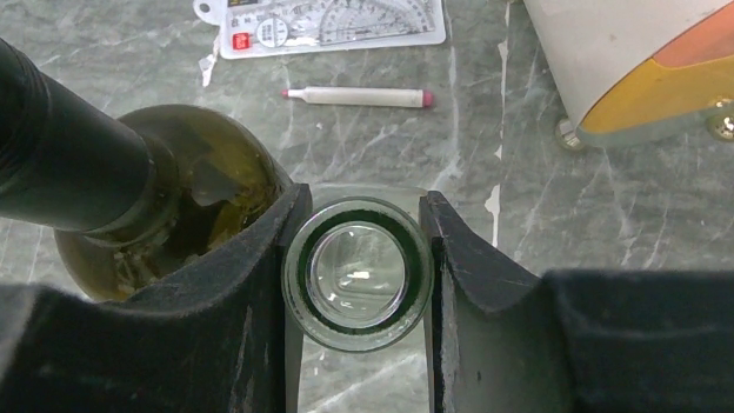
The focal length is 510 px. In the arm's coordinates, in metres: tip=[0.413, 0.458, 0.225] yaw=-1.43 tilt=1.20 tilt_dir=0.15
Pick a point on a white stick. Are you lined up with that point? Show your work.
White stick: at (317, 94)
Going straight down, the gripper lands at: (385, 266)
Error right in the image ≈ -0.051 m
Error up in the image ≈ 0.122 m
Image right, in the arm's axes = (cos(yaw), sin(yaw)) = (cos(-1.43), sin(-1.43)) = (0.140, -0.990)
Image up, in the arm's axes = (-sin(yaw), cos(yaw)) = (0.990, 0.140)
Move = error right * image right + error up * image up = -0.051 * (0.140, -0.990) + 0.122 * (0.990, 0.140) = (0.114, 0.068) m
New position = tip + move = (0.413, 0.458) + (0.114, 0.068) = (0.527, 0.526) m
Distance to move = sqrt(0.114^2 + 0.068^2) = 0.133 m
Lined up (within 0.02 m)? 0.133 >= 0.02, so no
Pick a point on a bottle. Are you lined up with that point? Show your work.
Bottle: at (147, 182)
Going straight down, the gripper lands at: (385, 266)
Error right in the image ≈ -0.056 m
Error up in the image ≈ 0.001 m
Image right, in the arm's axes = (cos(yaw), sin(yaw)) = (cos(-1.43), sin(-1.43)) = (0.140, -0.990)
Image up, in the arm's axes = (-sin(yaw), cos(yaw)) = (0.990, 0.140)
Move = error right * image right + error up * image up = -0.056 * (0.140, -0.990) + 0.001 * (0.990, 0.140) = (-0.007, 0.056) m
New position = tip + move = (0.413, 0.458) + (-0.007, 0.056) = (0.406, 0.514) m
Distance to move = sqrt((-0.007)^2 + 0.056^2) = 0.056 m
Lined up (within 0.02 m)? 0.056 >= 0.02, so no
